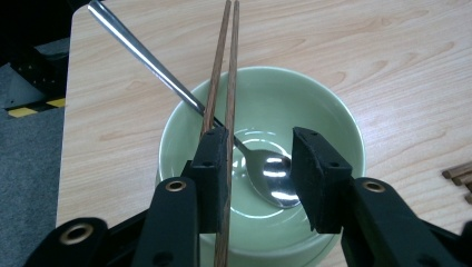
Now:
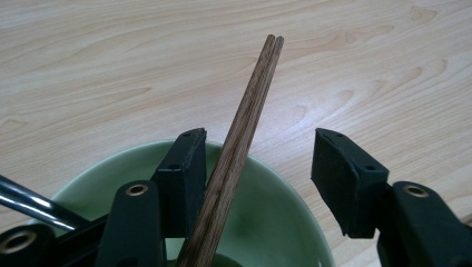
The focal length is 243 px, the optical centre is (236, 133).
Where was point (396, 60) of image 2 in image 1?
[429, 37]
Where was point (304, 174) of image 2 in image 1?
hidden
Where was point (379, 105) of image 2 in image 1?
[410, 71]
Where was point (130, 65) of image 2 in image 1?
[211, 46]
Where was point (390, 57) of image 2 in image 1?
[423, 35]
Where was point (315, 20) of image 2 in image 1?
[354, 10]
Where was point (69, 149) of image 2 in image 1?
[173, 99]
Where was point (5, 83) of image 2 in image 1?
[130, 60]
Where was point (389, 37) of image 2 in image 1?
[423, 19]
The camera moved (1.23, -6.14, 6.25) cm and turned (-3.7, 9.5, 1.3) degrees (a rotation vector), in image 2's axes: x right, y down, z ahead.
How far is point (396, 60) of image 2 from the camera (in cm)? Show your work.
Same point in image 1: (429, 37)
Lens distortion: small
Corrected for the turn = (429, 37) rotated by (3.7, -9.5, -1.3) degrees = (372, 26)
Shift in y = 26 − 60 = -34 px
Pixels from centre = 26 − 133 = -107 px
Depth = (focal length × move down − pixels from centre × move ahead) ÷ shift = (243 × (-6.14) − (-107) × 6.25) ÷ (-34) = (-1492.02 − (-668.75)) ÷ (-34) = -823.27 ÷ (-34) = 24.2 cm
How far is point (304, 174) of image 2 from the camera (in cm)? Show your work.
Same point in image 1: hidden, so can't triangulate
Depth ≈ 17.9 cm
